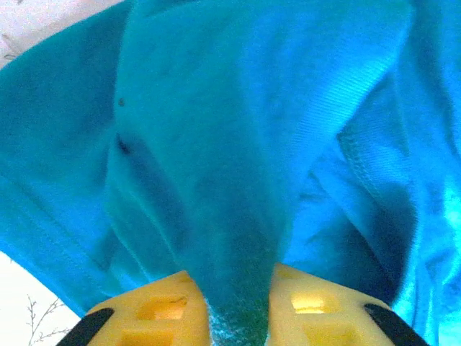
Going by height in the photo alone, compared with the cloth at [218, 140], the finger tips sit lower.
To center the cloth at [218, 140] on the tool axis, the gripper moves 6 mm to the left and 44 mm up.
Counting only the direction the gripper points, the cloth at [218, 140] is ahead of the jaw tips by 12 mm.
